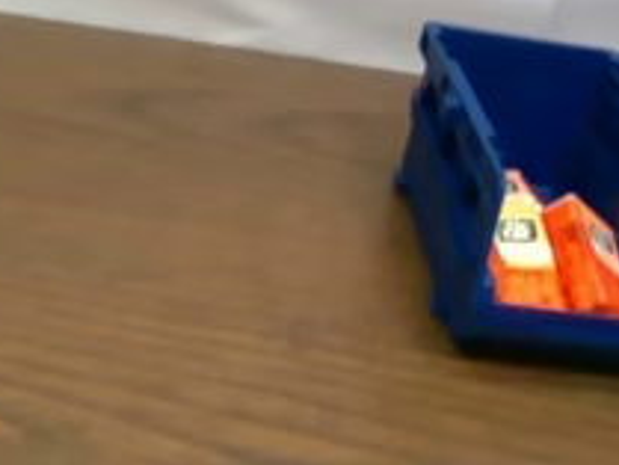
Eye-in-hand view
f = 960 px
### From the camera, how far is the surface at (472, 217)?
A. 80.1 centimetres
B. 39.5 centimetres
B.

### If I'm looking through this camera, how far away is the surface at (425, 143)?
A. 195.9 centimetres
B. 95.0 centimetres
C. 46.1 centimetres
C.

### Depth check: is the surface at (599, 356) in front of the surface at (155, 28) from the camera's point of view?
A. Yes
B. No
A.

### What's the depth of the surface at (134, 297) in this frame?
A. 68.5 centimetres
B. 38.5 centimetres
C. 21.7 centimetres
B.

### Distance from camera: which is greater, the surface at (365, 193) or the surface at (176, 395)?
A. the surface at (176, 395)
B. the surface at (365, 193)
B.

